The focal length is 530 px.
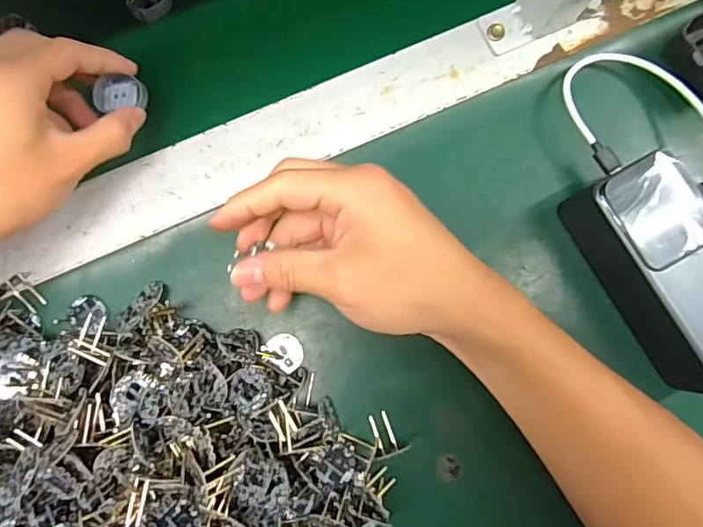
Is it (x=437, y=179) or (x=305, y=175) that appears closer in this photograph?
(x=305, y=175)

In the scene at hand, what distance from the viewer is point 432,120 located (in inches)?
13.52

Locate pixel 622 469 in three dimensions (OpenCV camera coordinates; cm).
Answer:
(12.8, 9.6, 26.1)

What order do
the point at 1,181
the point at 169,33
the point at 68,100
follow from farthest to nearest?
the point at 169,33 > the point at 68,100 > the point at 1,181

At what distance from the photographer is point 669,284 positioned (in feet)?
0.941

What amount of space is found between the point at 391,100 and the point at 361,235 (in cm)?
14.3

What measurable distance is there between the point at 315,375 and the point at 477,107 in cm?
20.2

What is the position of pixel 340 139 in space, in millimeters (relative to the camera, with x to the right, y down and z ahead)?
(-8, -82, 339)

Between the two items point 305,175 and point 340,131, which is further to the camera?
point 340,131

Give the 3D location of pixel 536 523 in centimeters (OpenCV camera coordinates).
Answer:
(10.4, 14.6, 31.4)

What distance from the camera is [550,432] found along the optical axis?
0.276 m

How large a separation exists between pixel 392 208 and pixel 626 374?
20.3 centimetres

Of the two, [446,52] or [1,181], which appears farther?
[446,52]

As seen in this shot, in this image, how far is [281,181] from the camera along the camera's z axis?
254 millimetres

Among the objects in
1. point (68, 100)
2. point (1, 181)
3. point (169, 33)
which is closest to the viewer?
point (1, 181)

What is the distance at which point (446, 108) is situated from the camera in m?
0.344

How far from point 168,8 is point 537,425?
0.350 m

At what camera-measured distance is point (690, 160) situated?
1.142 feet

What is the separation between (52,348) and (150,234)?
84 mm

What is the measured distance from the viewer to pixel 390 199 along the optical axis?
0.795ft

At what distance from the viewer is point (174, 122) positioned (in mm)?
341

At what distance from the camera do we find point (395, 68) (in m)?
0.345

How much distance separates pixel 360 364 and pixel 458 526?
0.105 meters
